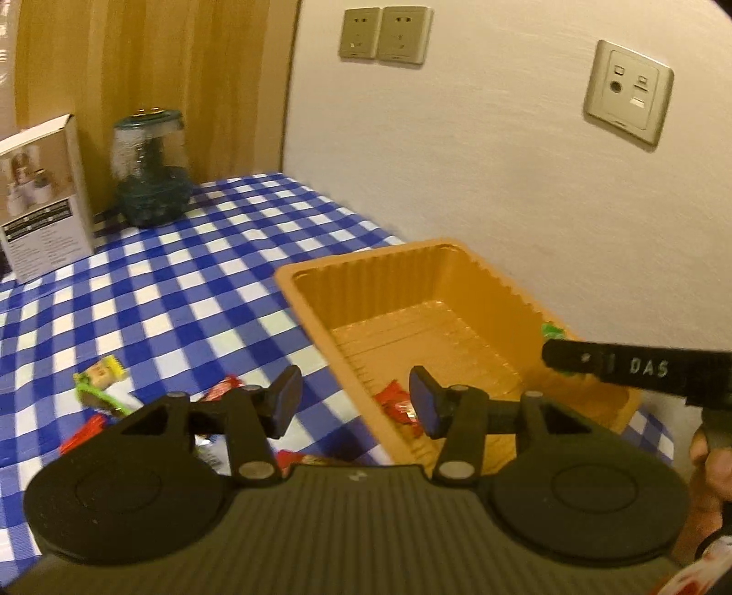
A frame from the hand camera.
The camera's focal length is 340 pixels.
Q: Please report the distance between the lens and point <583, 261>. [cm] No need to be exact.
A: 30 centimeters
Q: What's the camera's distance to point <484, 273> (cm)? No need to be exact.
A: 34 centimeters
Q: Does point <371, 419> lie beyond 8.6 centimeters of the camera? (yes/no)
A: yes
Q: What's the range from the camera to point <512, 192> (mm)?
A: 346 millimeters
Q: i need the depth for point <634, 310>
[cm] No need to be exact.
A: 27 centimeters
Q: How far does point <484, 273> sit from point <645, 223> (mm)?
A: 187 millimeters
